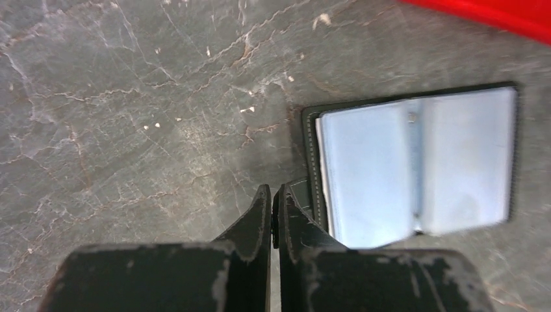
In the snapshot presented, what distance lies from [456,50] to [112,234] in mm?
262

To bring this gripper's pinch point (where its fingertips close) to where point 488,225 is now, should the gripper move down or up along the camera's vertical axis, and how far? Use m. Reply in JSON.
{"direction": "down", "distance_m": 0.035}

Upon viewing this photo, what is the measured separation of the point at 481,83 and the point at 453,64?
2.5 centimetres

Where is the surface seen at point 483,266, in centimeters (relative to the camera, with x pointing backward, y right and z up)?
(-22.2, 16.2, -8.7)

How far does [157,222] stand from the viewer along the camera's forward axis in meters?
0.190

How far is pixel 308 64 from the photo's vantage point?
0.585 ft

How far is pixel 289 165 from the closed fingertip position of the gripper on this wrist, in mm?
44

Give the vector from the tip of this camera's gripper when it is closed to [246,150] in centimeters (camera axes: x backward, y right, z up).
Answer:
(-3.6, -2.0, 2.3)

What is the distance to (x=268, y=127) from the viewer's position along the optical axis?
0.184 metres

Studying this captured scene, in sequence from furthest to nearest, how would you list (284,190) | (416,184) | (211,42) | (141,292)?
(416,184) > (211,42) > (284,190) > (141,292)

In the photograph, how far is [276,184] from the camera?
7.57 inches

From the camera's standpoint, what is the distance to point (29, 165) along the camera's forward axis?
175 millimetres

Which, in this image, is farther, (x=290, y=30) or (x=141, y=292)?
(x=290, y=30)

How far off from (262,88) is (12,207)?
0.585ft

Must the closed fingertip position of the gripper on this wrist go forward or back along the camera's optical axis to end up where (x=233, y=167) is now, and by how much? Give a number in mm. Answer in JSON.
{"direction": "forward", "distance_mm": 38}

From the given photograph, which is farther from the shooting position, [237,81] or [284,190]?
[237,81]

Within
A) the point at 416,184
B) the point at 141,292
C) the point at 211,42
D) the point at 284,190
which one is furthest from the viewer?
the point at 416,184

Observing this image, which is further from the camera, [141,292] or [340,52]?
[340,52]

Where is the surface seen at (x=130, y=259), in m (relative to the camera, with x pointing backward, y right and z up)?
(-0.033, -0.018, -0.012)

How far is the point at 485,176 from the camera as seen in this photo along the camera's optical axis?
19.4 cm

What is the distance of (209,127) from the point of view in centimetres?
18.1

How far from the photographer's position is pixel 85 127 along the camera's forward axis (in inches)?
6.83

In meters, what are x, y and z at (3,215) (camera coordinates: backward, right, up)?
(-0.179, -0.178, -0.038)

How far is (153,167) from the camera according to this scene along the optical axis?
182 mm

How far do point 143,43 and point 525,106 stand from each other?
26.1 centimetres

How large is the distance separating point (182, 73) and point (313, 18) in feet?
0.287

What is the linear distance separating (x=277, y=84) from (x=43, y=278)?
0.206m
